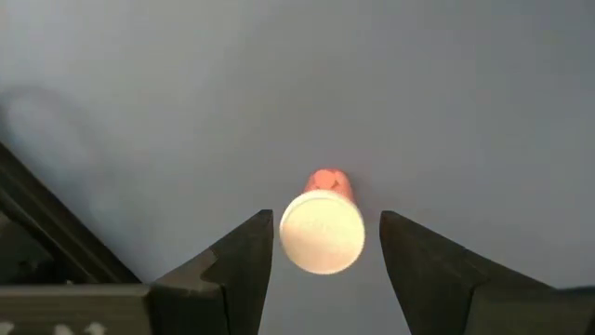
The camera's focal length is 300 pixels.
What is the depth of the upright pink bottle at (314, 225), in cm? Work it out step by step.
True size: about 2.4 cm
Endpoints: (280, 238), (359, 210)
Size in the image = sqrt((359 - 280)^2 + (238 - 210)^2) = 84 px
Depth = focal length * true size / size in the image = 300 * 2.4 / 84 = 8.6 cm
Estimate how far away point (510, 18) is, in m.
0.125
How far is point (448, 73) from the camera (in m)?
0.131
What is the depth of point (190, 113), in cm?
14.5
